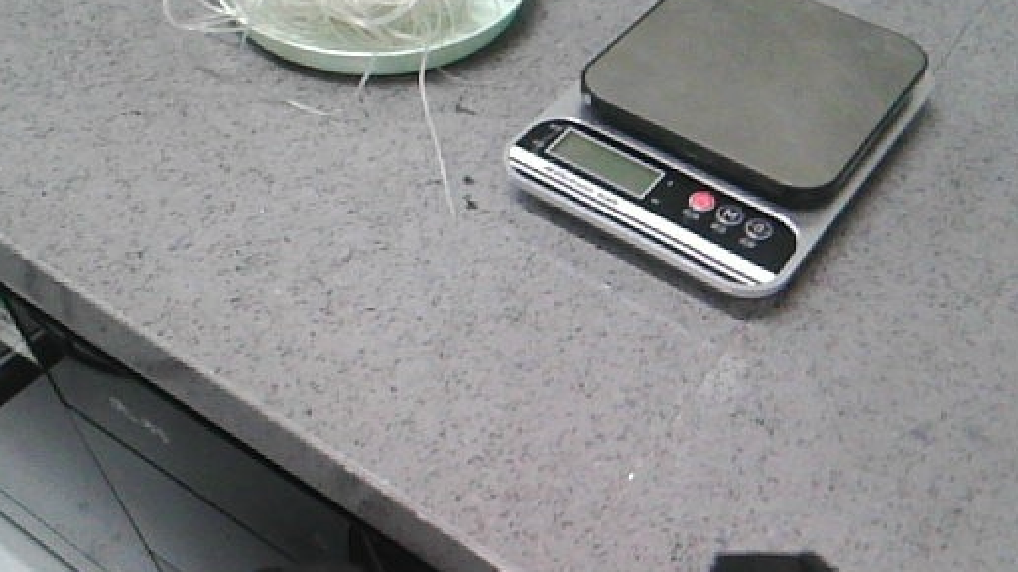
Find the plate at (334, 54) in the image. Is the scale at (713, 140) to the right or left of it?
Options: left | right
Answer: right
Measured from the scale at (713, 140), is the plate at (334, 54) up or down in the camera frame?
Options: up | down
Answer: up
Is the scale at (713, 140) less than 30 centimeters in width?
Options: Yes | No
Answer: Yes
